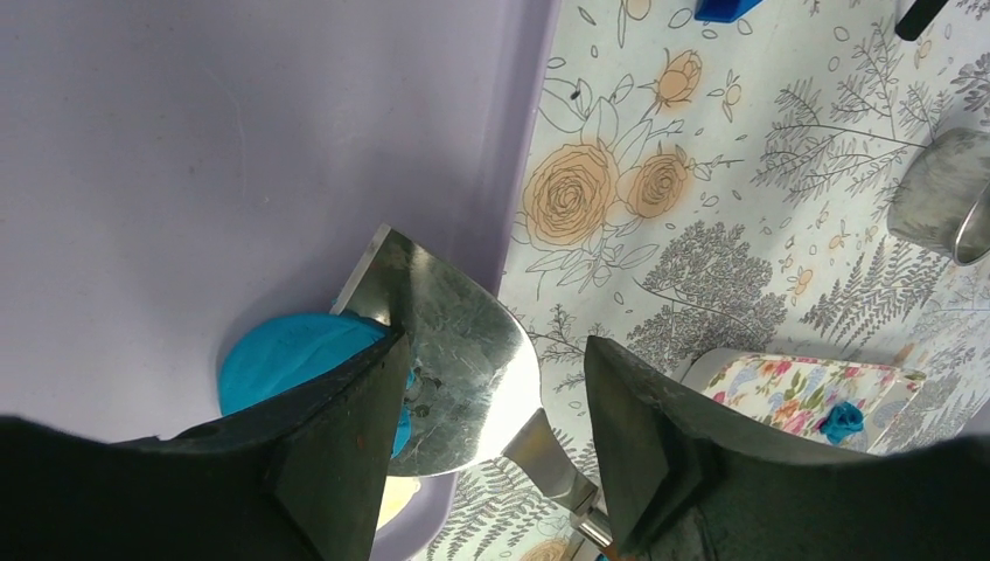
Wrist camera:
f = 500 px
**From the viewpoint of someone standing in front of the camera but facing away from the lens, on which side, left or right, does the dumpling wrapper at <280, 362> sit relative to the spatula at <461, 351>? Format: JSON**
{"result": "left"}

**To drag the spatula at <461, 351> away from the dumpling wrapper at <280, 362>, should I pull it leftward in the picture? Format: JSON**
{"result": "no"}

